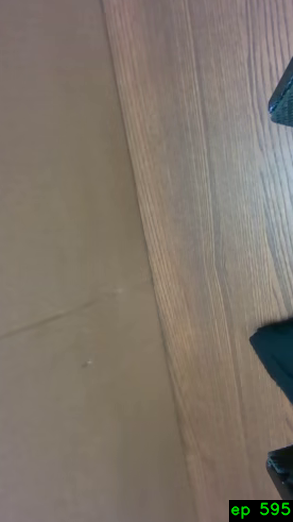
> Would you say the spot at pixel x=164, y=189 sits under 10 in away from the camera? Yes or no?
no
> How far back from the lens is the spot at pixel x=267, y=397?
24.9 in
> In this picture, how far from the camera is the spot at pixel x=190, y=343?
28.3 in
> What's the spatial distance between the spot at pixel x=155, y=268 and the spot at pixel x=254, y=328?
9.3 in
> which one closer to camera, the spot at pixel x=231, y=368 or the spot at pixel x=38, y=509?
the spot at pixel x=38, y=509
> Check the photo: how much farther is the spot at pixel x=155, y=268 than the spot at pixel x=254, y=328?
4.3 in
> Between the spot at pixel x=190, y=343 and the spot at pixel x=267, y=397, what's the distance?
7.2 in
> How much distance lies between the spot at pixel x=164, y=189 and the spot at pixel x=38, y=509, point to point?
22.7 in
